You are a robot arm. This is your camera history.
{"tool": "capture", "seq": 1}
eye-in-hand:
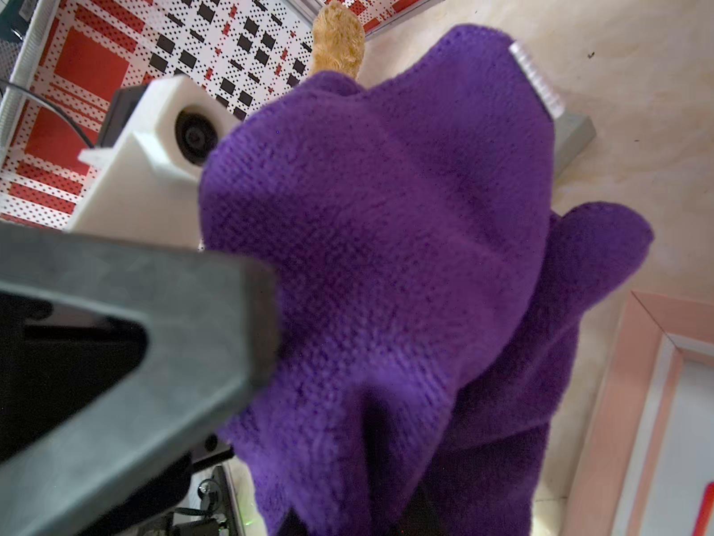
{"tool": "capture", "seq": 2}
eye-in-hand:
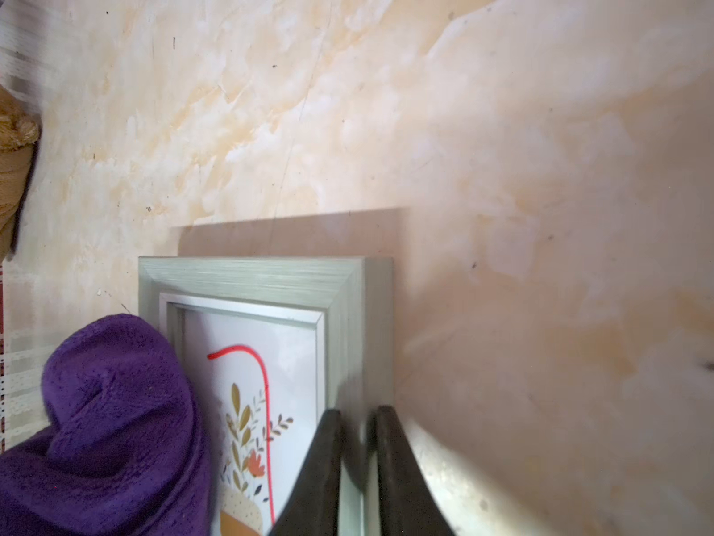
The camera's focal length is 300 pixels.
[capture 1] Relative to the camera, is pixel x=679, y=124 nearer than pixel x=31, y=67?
Yep
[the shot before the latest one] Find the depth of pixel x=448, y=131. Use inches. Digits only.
3.0
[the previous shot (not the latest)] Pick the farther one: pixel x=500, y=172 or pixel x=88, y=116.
pixel x=88, y=116
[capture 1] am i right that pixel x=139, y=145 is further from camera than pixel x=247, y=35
Nope
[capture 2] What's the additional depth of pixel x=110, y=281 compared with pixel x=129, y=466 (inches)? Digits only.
4.2
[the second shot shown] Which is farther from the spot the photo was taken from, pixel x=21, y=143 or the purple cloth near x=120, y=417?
pixel x=21, y=143
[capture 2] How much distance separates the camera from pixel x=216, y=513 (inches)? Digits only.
5.8
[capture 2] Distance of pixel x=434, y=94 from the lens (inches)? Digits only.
3.9
